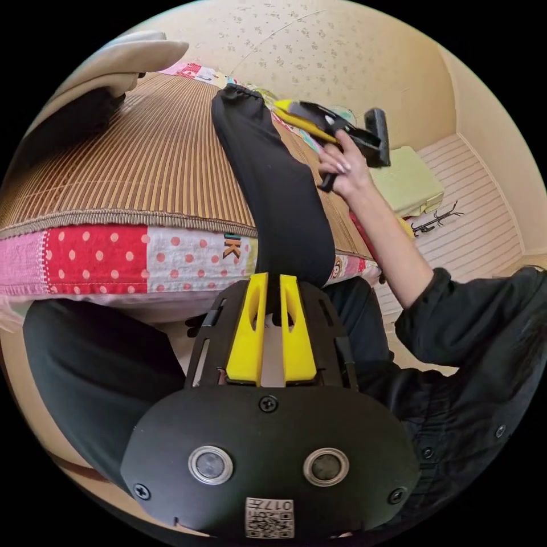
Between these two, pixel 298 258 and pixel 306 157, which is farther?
pixel 306 157

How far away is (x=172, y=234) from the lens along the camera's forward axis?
0.467ft

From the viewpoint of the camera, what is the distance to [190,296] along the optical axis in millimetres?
188

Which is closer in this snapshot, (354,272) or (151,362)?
(151,362)

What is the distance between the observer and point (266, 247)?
222 millimetres

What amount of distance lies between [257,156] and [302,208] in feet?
0.478

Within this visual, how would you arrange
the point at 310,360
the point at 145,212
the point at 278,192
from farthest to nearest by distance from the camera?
the point at 278,192
the point at 145,212
the point at 310,360

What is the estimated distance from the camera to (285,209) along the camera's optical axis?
10.49 inches

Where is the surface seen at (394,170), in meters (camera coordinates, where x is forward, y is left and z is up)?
(1.519, -1.578, 1.461)

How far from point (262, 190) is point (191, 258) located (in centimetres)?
16.2

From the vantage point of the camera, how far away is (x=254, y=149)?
28.1 cm

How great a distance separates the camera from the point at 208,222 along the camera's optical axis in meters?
0.167

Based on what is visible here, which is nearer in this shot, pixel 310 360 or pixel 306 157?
pixel 310 360

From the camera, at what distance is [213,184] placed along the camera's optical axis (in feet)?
0.635

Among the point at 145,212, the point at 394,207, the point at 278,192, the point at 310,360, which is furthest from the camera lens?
the point at 394,207

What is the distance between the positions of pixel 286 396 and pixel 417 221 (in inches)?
107.28

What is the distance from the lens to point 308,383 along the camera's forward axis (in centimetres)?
5.9

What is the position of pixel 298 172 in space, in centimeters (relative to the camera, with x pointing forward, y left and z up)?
(35.3, -5.5, 27.0)

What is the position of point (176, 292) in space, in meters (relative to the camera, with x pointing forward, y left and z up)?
(0.165, 0.116, -0.014)

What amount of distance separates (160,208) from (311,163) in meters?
0.726

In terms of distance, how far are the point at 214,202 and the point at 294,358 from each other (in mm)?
197

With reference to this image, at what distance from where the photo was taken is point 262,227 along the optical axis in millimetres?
220

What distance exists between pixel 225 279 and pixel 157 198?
127 millimetres
